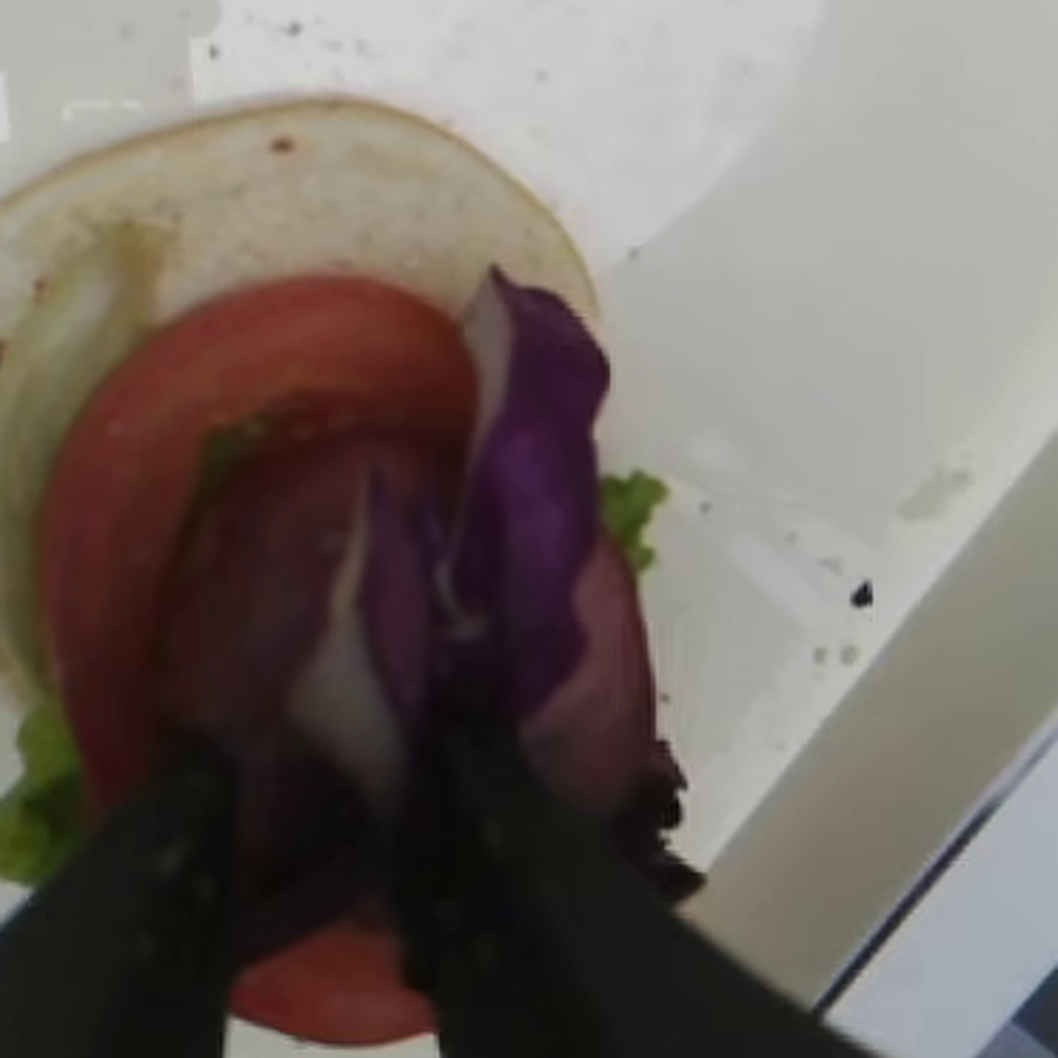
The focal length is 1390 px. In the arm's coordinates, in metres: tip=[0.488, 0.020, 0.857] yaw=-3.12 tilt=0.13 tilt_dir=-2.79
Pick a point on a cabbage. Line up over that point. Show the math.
Cabbage: pixel (511, 503)
Where the gripper would land: (340, 832)
Gap right in the image ≈ 0.017 m
Gap up in the image ≈ 0.026 m
Image right, in the arm's axes = (cos(yaw), sin(yaw)) = (cos(-3.12), sin(-3.12)) = (-1.000, -0.022)
Image up, in the arm's axes = (-sin(yaw), cos(yaw)) = (0.022, -1.000)
Move = gap right × image right + gap up × image up = 0.017 × (-1.000, -0.022) + 0.026 × (0.022, -1.000) = (-0.016, -0.026) m
New position = tip + move = (0.488, 0.020) + (-0.016, -0.026) = (0.472, -0.006) m
Length of the move = √((-0.016)² + (-0.026)²) = 0.031 m
Lined up already (within 0.02 m)? 0.031 ≥ 0.02, so no
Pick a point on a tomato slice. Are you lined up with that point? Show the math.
Tomato slice: pixel (186, 463)
Where the gripper would land: (340, 832)
Gap right in the image ≈ -0.012 m
Gap up in the image ≈ 0.022 m
Image right, in the arm's axes = (cos(yaw), sin(yaw)) = (cos(-3.12), sin(-3.12)) = (-1.000, -0.022)
Image up, in the arm's axes = (-sin(yaw), cos(yaw)) = (0.022, -1.000)
Move = gap right × image right + gap up × image up = -0.012 × (-1.000, -0.022) + 0.022 × (0.022, -1.000) = (0.012, -0.022) m
New position = tip + move = (0.488, 0.020) + (0.012, -0.022) = (0.500, -0.002) m
Length of the move = √(0.012² + (-0.022)²) = 0.025 m
Lined up (within 0.02 m)? 0.025 ≥ 0.02, so no
